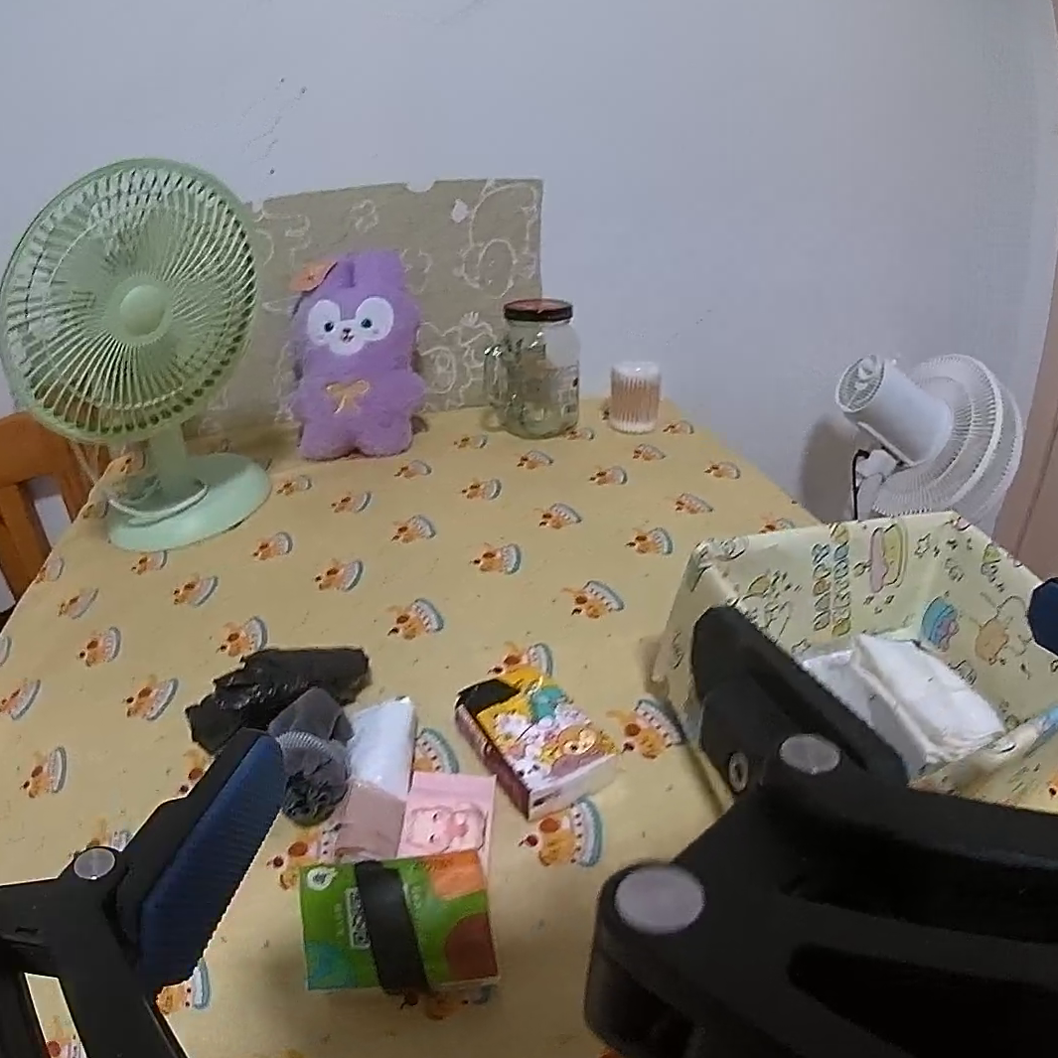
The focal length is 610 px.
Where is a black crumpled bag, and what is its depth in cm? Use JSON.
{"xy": [283, 683], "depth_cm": 28.1}
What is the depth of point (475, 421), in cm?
69.4
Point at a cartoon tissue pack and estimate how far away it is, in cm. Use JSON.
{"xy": [536, 738], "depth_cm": 28.1}
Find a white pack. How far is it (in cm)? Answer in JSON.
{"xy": [382, 743], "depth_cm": 28.0}
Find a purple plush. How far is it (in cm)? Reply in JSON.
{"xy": [353, 364], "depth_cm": 56.6}
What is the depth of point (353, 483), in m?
0.562
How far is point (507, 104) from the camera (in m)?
0.541
